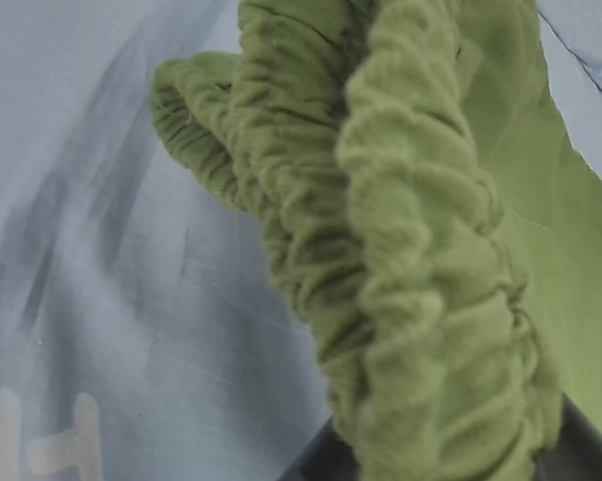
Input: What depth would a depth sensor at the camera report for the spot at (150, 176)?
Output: 5.1 inches
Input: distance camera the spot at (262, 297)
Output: 5.6 inches
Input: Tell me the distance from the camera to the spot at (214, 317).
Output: 5.2 inches
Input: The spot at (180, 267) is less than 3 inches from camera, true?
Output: no
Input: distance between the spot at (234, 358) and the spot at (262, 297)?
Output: 0.8 inches
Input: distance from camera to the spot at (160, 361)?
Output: 4.8 inches
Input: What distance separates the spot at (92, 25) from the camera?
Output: 4.7 inches
